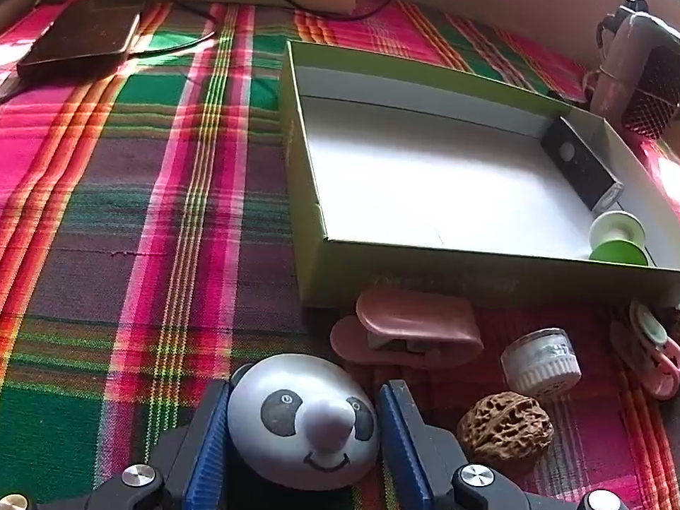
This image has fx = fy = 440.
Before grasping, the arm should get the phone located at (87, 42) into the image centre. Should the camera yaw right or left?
Left.
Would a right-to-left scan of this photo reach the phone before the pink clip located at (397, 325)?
No.
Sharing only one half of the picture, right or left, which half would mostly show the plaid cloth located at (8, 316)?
Left.
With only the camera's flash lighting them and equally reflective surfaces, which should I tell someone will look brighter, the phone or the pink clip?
The pink clip.
